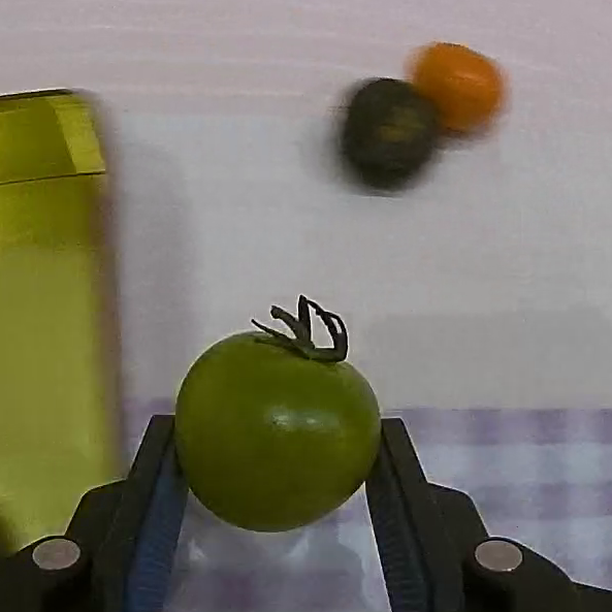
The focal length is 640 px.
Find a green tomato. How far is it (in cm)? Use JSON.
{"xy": [276, 442], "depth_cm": 10.3}
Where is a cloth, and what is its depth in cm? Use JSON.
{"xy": [529, 210], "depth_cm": 23.7}
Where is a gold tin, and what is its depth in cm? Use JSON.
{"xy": [24, 167], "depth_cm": 21.5}
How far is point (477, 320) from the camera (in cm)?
21.3
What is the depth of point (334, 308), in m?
0.212
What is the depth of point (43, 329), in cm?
20.0
